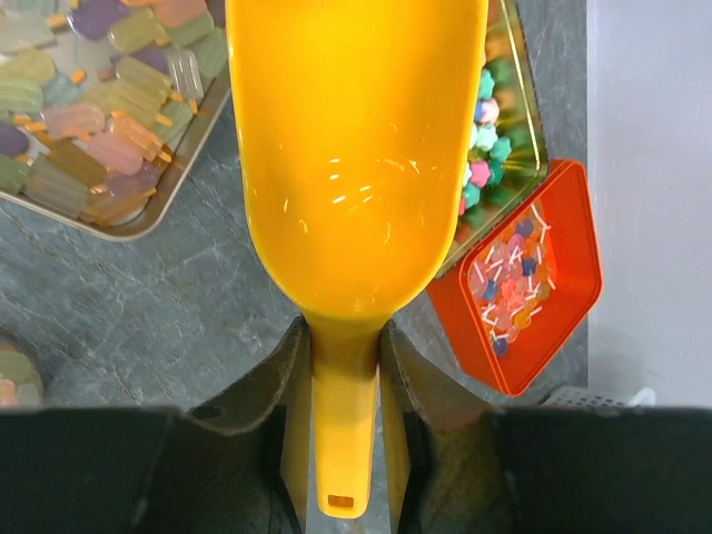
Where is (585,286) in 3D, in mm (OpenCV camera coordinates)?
(270, 21, 504)

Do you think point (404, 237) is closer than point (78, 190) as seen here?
Yes

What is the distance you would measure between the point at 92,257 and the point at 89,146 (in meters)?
0.063

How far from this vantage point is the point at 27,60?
211mm

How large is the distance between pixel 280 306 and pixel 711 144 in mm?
455

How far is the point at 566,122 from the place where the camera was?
484 millimetres

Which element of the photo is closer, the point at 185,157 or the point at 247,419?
the point at 247,419

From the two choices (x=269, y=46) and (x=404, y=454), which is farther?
(x=269, y=46)

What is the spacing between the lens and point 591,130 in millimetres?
513

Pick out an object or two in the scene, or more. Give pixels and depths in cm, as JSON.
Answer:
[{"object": "yellow scoop", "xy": [356, 168], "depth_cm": 11.4}]

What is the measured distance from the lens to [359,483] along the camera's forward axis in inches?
6.56

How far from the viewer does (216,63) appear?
26.1 cm

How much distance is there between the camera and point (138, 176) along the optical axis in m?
0.244

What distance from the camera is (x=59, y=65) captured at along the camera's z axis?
219 millimetres

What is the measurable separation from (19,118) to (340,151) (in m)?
0.195

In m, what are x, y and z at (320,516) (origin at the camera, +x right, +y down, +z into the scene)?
(-0.031, 0.231, 0.401)

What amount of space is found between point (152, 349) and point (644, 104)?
53.4 centimetres

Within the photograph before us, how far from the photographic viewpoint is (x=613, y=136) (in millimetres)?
502
